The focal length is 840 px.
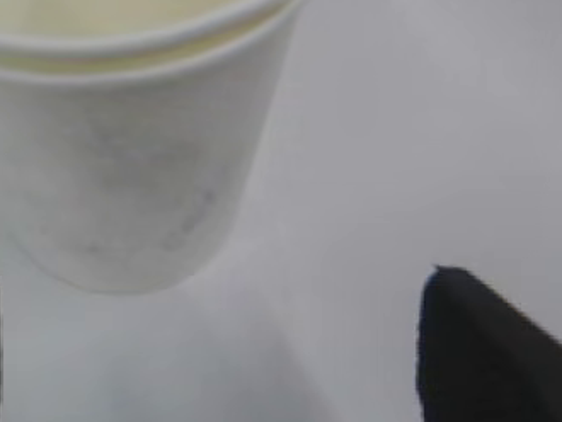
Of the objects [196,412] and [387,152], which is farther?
[387,152]

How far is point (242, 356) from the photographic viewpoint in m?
0.172

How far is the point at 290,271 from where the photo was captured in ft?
0.601

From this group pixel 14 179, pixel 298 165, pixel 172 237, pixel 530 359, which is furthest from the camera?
pixel 298 165

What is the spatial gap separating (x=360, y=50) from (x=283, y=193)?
0.164 feet

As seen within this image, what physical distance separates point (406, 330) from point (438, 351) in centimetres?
6.3

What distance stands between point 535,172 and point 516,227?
17 mm

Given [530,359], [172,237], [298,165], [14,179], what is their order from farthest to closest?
[298,165], [172,237], [14,179], [530,359]

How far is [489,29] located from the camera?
0.226m

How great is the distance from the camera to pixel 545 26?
0.750 ft

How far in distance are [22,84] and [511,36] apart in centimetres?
15.6

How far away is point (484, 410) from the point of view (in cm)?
10.2

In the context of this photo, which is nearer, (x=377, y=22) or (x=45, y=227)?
(x=45, y=227)

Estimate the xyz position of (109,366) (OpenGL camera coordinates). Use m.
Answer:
(-0.034, -0.031, -0.168)

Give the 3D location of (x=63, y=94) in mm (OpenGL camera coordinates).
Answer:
(-29, 15, -107)

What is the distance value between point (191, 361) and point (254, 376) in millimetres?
13

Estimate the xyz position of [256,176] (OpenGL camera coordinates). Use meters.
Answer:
(-0.006, 0.008, -0.195)

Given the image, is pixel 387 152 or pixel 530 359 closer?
pixel 530 359

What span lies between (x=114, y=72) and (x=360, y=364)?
9.1 centimetres

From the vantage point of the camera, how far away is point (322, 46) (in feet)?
0.716

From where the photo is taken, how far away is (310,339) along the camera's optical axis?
0.175 metres

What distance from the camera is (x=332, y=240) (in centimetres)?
18.8

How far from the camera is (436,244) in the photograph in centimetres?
19.0
